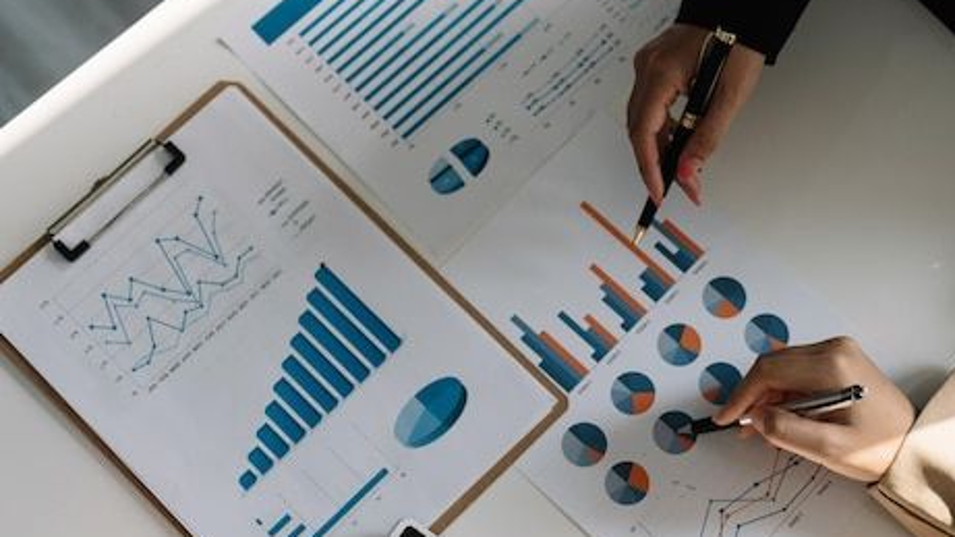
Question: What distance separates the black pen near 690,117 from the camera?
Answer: 1092 millimeters

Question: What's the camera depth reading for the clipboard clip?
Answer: 1089 millimeters

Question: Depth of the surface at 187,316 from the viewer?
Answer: 1077 millimeters

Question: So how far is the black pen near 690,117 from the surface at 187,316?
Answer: 321 millimeters

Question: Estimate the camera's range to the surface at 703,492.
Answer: 1077 millimeters

